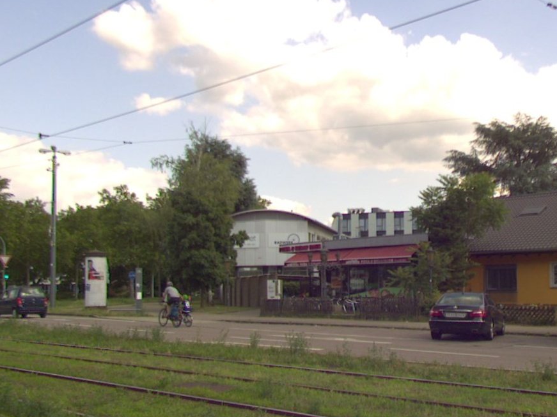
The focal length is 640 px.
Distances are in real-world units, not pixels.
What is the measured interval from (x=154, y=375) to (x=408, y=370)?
433 cm

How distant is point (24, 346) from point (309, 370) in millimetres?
10197

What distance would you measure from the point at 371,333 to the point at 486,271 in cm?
1335

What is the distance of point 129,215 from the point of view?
7069cm

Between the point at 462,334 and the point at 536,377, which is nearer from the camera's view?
the point at 536,377

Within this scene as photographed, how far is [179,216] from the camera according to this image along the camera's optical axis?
4362 centimetres

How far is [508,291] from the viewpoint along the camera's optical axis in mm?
32533

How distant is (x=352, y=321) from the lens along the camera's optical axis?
3003 centimetres

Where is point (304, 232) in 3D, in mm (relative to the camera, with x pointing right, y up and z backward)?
(2880, -2459, -68498)

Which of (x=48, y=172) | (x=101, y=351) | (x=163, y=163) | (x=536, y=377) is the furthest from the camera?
(x=163, y=163)

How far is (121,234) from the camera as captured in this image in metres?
70.6

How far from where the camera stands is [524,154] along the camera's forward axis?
58.6 metres

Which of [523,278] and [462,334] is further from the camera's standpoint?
[523,278]

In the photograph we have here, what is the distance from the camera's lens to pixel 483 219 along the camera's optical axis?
32520mm

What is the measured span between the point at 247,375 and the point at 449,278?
2072 centimetres

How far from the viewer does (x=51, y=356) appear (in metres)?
15.3

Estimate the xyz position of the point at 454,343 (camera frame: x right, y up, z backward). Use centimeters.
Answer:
(506, -377, -1762)

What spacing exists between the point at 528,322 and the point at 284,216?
46.7 meters

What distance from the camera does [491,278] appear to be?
3322cm

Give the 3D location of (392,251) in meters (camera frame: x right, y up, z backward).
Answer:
(6.08, -2.18, -33.35)

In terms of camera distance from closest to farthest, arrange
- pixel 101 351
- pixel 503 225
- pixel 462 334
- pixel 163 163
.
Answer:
pixel 101 351 → pixel 462 334 → pixel 503 225 → pixel 163 163

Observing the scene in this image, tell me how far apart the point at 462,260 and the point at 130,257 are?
47624 mm

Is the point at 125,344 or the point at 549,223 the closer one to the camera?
the point at 125,344
